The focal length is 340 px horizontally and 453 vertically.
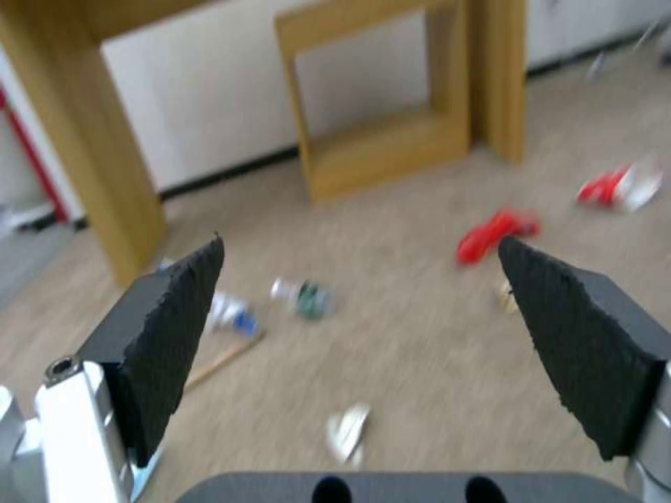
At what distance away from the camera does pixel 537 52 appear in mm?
1553

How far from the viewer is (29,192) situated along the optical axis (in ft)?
5.931

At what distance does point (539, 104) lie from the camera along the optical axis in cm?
137.0

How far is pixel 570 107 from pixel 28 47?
5.784 feet

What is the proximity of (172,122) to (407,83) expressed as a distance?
110.9cm

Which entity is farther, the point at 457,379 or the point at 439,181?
the point at 439,181

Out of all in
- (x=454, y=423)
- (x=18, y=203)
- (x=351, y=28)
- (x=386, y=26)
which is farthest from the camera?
(x=18, y=203)

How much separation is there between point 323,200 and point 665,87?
126.6 centimetres

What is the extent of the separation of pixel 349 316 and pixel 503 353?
325 mm

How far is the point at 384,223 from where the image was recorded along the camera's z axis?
1.016 m

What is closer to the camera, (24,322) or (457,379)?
(457,379)

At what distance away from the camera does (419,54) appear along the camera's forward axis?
4.969 ft

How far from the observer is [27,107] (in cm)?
149.5

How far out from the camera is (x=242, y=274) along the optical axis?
40.33 inches

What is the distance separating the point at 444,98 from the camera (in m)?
1.272

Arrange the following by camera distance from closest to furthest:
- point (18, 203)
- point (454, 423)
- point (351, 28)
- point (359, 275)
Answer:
point (454, 423)
point (359, 275)
point (351, 28)
point (18, 203)

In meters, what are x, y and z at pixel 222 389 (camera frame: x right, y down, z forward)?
(-0.244, 0.226, 0.719)

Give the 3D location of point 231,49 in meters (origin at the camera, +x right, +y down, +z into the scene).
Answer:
(-0.465, -0.672, 1.476)

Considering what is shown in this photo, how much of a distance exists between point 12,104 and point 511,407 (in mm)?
2085

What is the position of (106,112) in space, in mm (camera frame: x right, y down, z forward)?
(-810, -367, 1170)

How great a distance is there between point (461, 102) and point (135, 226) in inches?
48.02

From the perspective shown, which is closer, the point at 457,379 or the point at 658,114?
the point at 457,379

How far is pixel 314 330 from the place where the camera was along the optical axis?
2.536ft
